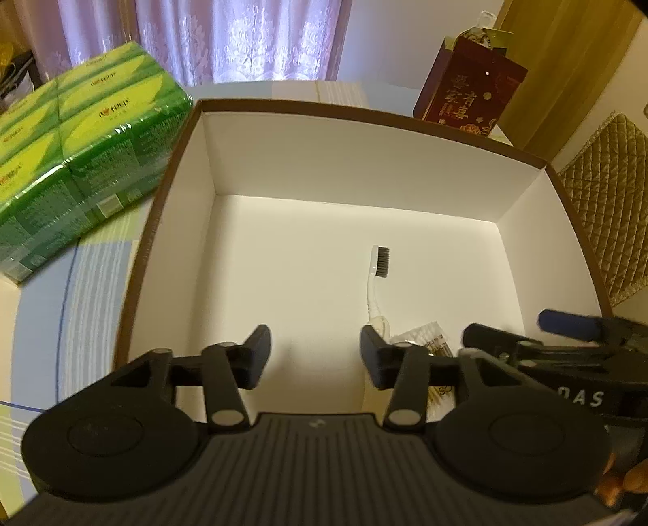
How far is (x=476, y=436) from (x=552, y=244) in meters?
0.253

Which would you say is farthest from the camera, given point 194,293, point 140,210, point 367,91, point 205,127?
point 367,91

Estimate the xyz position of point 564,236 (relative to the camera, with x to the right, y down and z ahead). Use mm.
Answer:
(215, -23, 204)

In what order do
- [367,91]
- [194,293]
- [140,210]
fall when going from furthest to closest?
[367,91] > [140,210] > [194,293]

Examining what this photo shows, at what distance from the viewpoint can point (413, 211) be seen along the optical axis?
0.302 meters

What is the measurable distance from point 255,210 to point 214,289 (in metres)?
0.084

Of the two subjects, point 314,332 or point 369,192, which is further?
point 369,192

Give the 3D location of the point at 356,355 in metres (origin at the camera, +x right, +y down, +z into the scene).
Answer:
(0.026, 0.072, 0.226)

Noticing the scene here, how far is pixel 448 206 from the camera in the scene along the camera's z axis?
29.1 centimetres

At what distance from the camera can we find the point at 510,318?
0.856ft

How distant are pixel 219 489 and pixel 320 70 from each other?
99.7 cm

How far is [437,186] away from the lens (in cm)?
26.6

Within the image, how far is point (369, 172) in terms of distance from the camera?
25.4cm

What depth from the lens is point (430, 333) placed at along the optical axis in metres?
0.219

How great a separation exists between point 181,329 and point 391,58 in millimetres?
759

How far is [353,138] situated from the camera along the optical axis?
0.726ft

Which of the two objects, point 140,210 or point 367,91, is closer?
point 140,210

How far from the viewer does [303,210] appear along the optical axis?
27.9 centimetres

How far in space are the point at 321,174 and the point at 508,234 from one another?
21.0 cm

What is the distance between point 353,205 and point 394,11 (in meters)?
0.597

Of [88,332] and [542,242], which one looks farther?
[542,242]

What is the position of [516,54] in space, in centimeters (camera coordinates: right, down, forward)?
(42.2, -45.4, 43.2)

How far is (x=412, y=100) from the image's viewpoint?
414mm
